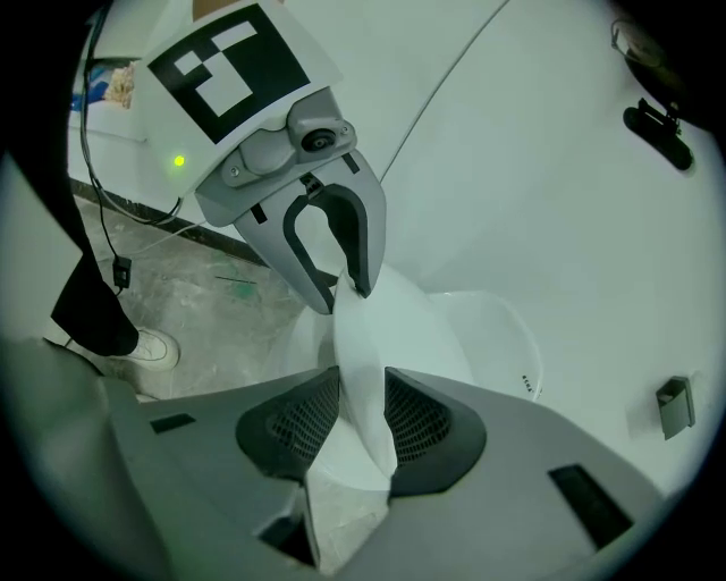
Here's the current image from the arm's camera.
Query: Work out how far the spot at pixel (486, 344) is from the camera's viewpoint.
a. 0.39 m b. 0.20 m
Result: a
Query: Compute the norm of the vector from the spot at pixel (237, 356) to the spot at pixel (357, 157).
a. 1.25 m b. 2.58 m c. 0.61 m
Result: c
Query: depth from camera for the spot at pixel (226, 292)
a. 1.01 m b. 0.51 m
Result: b
Query: Along the viewing direction, how far away is the spot at pixel (231, 308)?
a. 0.50 m b. 0.28 m
Result: a
Query: What's the distance to the spot at pixel (364, 134) from the camera position?
a. 0.59 m b. 1.24 m c. 0.41 m d. 0.86 m
Result: c
Query: Looking at this photo, what's the depth of the spot at pixel (512, 360)?
a. 0.33 m b. 0.55 m
Result: a
Query: From where this photo was taken, how far away is the spot at pixel (357, 157)?
a. 0.05 m b. 0.03 m c. 0.10 m d. 0.19 m
Result: c
Query: What is the depth value of the spot at pixel (237, 356)?
a. 1.39 m b. 0.65 m c. 0.95 m d. 0.44 m
Result: d
